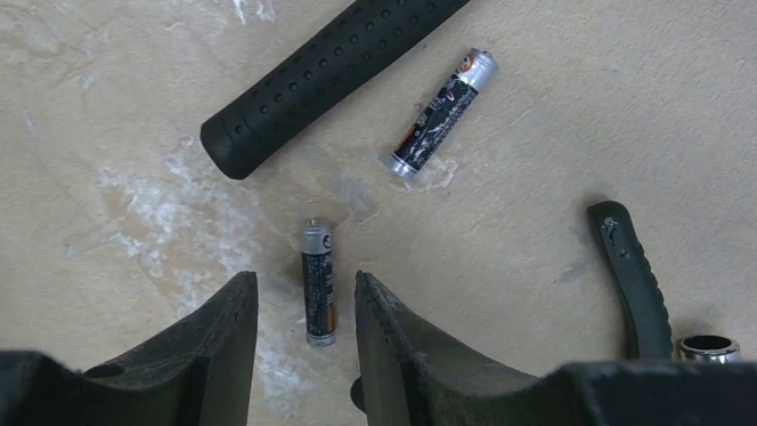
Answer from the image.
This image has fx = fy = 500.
the black dimpled handle lateral side - Right.
